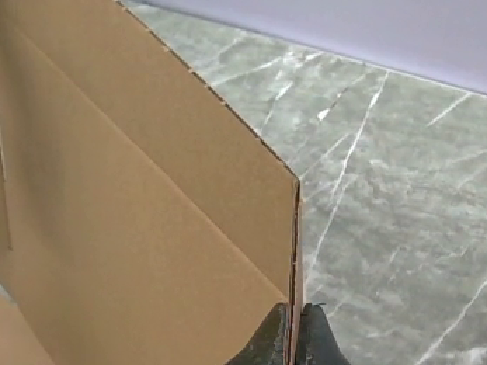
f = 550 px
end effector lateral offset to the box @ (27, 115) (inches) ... left: 6.0
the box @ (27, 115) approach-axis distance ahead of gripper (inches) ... 6.4
